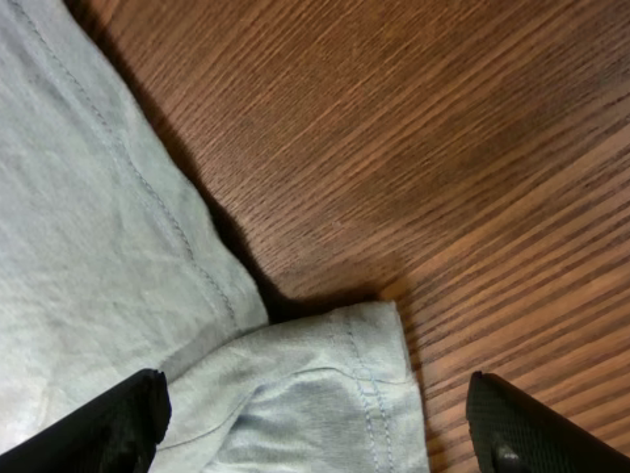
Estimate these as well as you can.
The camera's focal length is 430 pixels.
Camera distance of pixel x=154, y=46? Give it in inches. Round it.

5 in

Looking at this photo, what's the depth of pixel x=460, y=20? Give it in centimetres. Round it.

11 cm

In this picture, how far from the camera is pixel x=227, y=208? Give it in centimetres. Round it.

14 cm

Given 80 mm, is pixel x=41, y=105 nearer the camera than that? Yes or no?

no

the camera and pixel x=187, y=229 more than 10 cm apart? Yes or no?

yes

